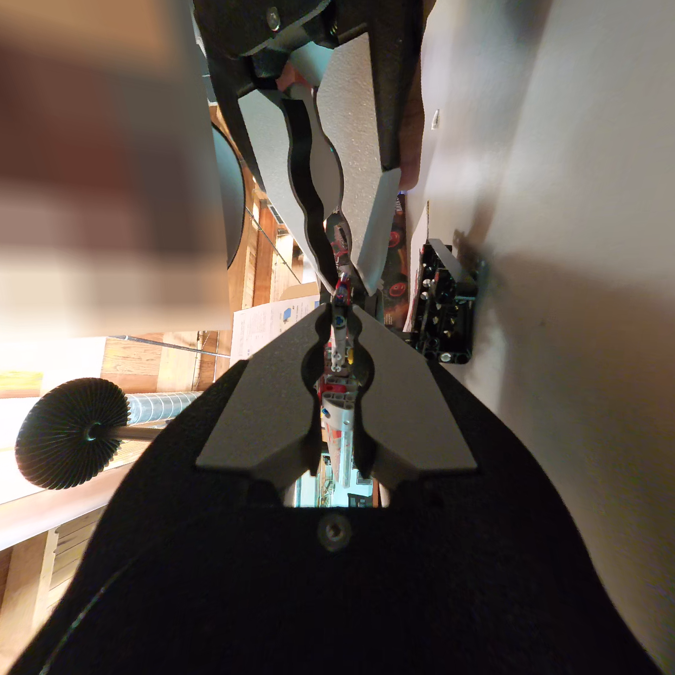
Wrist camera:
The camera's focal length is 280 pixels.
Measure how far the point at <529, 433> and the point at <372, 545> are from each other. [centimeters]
approx. 7.4 centimeters
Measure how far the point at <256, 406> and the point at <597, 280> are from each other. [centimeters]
approx. 9.1 centimeters
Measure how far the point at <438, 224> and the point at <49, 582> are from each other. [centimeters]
approx. 347.6 centimeters
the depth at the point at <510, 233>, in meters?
approx. 0.110 meters
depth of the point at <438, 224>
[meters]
approx. 0.237 meters
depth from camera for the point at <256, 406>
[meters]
approx. 0.079 meters
